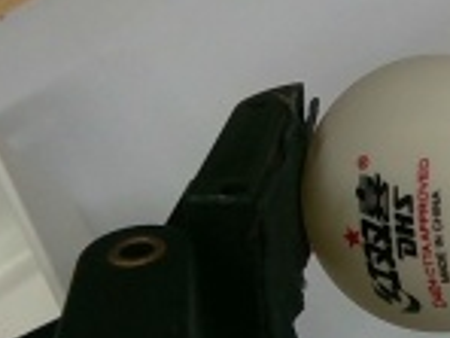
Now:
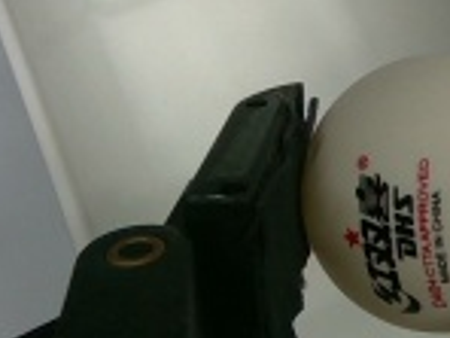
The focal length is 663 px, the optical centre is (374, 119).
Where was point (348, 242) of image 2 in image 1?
on the gripper
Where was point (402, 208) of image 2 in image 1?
moved
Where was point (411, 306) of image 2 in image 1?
on the gripper
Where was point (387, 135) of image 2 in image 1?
moved
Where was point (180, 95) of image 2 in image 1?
out of view
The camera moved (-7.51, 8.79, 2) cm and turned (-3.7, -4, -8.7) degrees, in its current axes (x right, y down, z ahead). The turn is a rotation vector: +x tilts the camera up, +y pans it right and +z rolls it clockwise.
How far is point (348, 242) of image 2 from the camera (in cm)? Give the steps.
In image 1: it moves with the camera, so can't triangulate
Depth ≈ 8.7 cm
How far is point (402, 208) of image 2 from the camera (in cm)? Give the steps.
In image 1: it moved, so can't triangulate
Depth ≈ 8.3 cm
